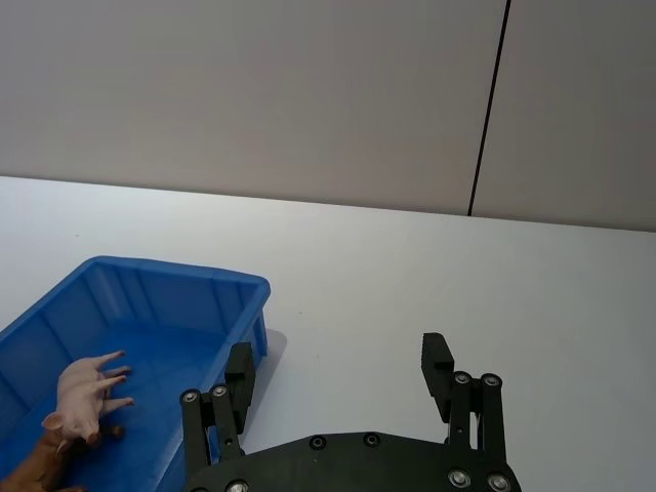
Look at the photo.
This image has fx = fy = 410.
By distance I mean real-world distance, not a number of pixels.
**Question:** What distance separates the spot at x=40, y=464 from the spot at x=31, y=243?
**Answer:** approx 35.4 cm

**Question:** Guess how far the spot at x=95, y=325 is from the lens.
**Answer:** Maybe 36.6 cm.

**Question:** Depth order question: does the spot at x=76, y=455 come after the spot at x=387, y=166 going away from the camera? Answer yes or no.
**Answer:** no

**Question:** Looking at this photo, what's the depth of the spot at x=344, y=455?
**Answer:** Estimated at 10.9 cm.

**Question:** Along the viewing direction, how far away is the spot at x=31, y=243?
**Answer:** Close to 51.3 cm.

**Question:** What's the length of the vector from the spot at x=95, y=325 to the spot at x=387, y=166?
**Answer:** That's roughly 37.5 cm.

